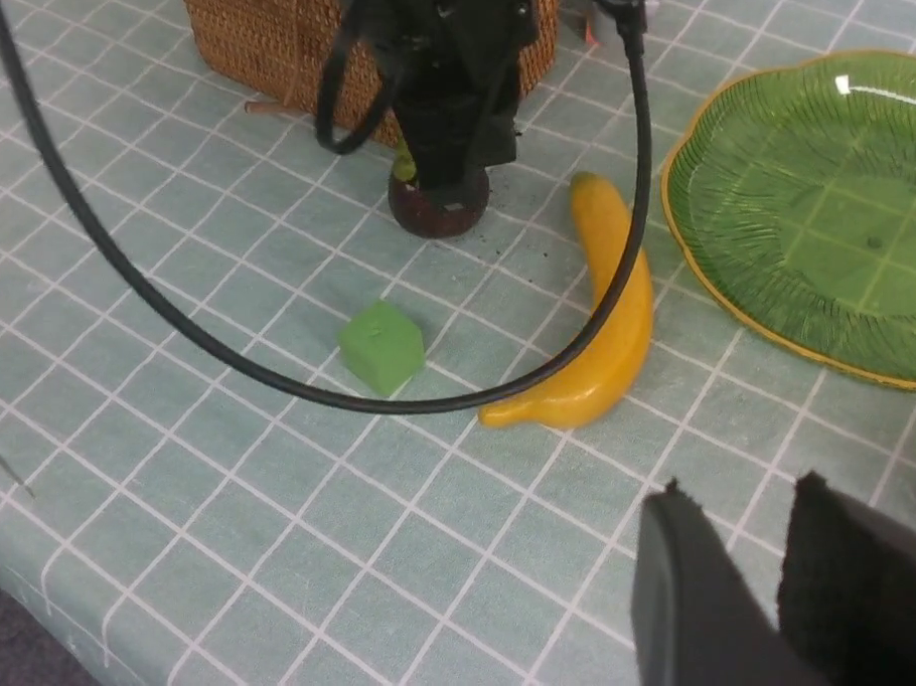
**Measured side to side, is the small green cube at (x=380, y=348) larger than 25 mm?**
yes

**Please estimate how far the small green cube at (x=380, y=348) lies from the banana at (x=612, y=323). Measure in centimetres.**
Best guess: 13 cm.

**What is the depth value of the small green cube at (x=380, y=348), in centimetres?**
I'd say 51 cm.

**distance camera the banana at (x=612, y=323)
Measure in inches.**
I'd estimate 20 in.

